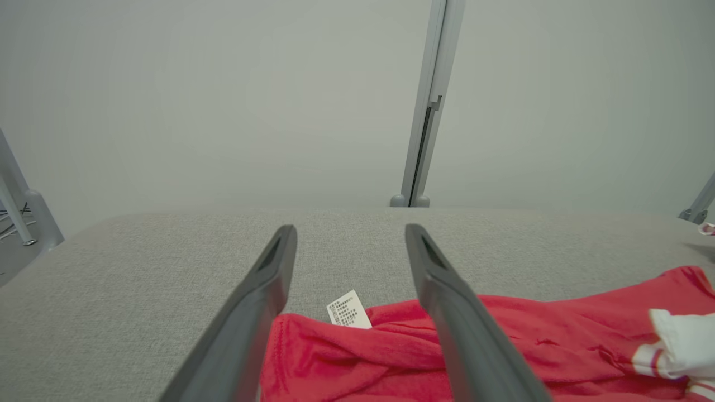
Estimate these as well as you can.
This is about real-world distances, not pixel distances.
Kindly provide the distance between the spot at pixel 136,133 and the spot at pixel 591,168. Reply in plain English.
Roughly 123.3 cm.

Roughly how far is the spot at pixel 286,130 from the spot at pixel 578,49 in the actual scene? Reply in plain English.
It comes to 73.4 cm.

What distance is the spot at pixel 286,130 from the camera at? Reply in plain English.
The camera is 66.7 cm from the spot at pixel 286,130.

If you measured straight from the spot at pixel 414,22 to the spot at pixel 498,58 with a ruler, what would you get? Reply in plain English.
It comes to 21.9 cm.

Give me the depth of the spot at pixel 498,58. Reply in plain English.
The depth is 63.4 cm.

What distance separates the spot at pixel 591,168 from the camera? Reply in plain English.
About 78.7 cm from the camera.

Estimate the distance between the camera and the spot at pixel 458,116. Reply in plain English.
The camera is 69.2 cm from the spot at pixel 458,116.

Please tell me the depth of the spot at pixel 414,22 as seen from the camera. Reply in plain English.
It's roughly 59.0 cm from the lens.

